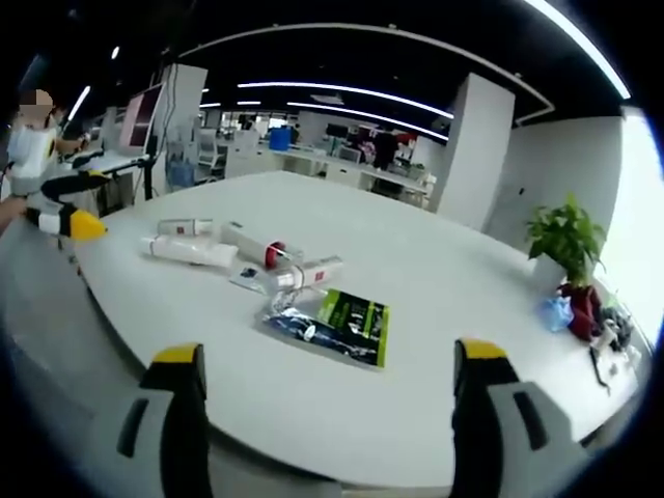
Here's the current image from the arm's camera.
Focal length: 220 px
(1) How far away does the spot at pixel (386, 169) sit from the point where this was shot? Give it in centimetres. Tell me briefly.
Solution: Depth: 363.0 cm.
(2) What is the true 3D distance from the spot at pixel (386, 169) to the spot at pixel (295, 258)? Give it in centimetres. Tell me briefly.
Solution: Somewhere around 374.9 cm.
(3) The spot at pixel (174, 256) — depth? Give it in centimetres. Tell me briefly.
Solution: Roughly 28.8 cm.
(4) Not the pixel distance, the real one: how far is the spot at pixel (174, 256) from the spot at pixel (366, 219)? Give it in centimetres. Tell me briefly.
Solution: Around 55.5 cm, point to point.
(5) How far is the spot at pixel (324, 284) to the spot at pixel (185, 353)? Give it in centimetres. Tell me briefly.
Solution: About 26.2 cm.
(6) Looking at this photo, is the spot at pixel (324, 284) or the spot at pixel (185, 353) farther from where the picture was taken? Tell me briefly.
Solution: I think the spot at pixel (324, 284).
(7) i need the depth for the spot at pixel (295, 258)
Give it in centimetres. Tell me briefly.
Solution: The depth is 32.6 cm.
